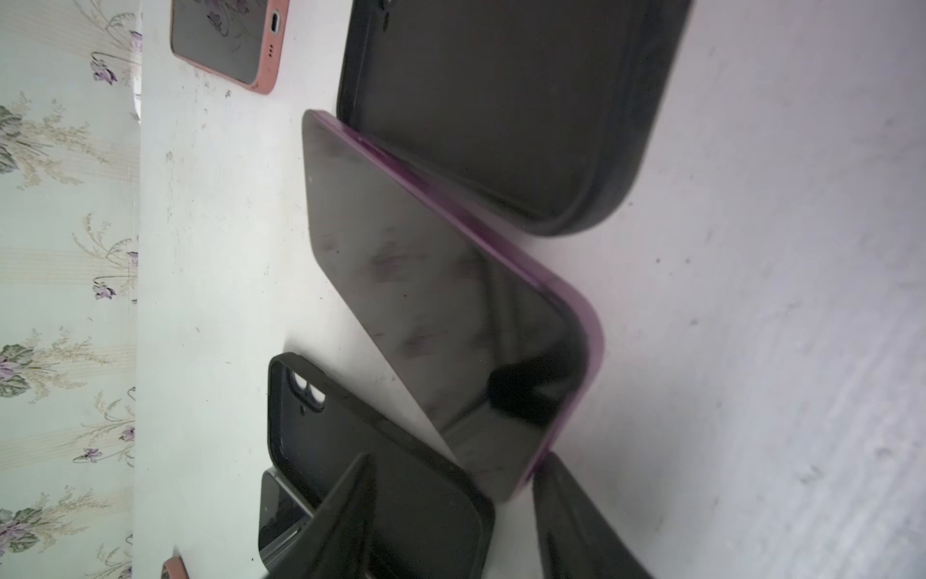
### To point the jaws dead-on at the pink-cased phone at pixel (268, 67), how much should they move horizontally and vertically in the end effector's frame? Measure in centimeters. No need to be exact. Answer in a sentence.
Depth aside, aligning with the pink-cased phone at pixel (268, 67) needs a move of 11 centimeters to the left and 11 centimeters up.

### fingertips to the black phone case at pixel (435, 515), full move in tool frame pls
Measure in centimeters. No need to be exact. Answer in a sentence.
The fingertips will meet the black phone case at pixel (435, 515) after a gripper-frame move of 1 centimeter to the left, 6 centimeters down and 2 centimeters forward.

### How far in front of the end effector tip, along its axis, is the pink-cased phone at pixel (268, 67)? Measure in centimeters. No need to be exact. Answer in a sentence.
In the gripper's forward direction, the gap from the tips to the pink-cased phone at pixel (268, 67) measures 16 centimeters.

